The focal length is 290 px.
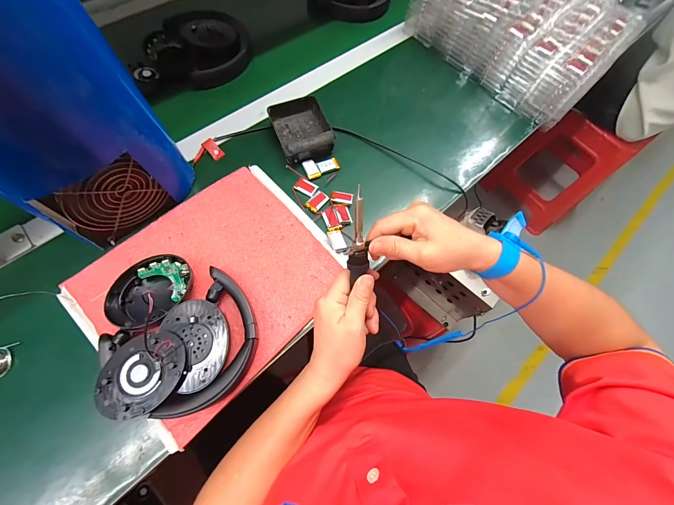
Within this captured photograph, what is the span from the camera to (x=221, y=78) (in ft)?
1.540

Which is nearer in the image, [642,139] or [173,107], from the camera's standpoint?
[173,107]

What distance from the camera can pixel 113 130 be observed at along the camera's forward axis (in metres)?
0.265

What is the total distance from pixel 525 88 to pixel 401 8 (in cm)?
29.1

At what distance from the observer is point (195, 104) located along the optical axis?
0.490 m

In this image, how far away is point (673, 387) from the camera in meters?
0.241

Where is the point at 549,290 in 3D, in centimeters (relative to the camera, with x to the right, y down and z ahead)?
(22.1, 4.0, 30.1)

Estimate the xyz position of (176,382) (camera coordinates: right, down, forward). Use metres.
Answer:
(-0.157, 0.127, 0.282)

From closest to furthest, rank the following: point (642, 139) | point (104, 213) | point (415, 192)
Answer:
point (104, 213), point (415, 192), point (642, 139)

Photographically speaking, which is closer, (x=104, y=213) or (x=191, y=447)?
(x=104, y=213)

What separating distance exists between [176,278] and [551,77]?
633 millimetres

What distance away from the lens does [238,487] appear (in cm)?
27.9

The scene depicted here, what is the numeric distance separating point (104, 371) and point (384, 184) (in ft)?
1.324

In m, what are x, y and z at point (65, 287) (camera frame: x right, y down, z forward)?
(-0.310, 0.040, 0.331)

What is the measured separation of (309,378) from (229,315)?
0.123 metres

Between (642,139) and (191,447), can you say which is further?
(642,139)

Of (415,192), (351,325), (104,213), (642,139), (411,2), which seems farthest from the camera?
(642,139)

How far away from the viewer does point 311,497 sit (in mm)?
235

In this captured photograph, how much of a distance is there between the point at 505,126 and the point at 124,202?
2.056 ft

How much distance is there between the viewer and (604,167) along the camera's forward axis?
1.022m

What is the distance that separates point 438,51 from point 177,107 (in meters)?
0.487

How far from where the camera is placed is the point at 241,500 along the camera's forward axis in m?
0.276

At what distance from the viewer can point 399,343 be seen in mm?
588
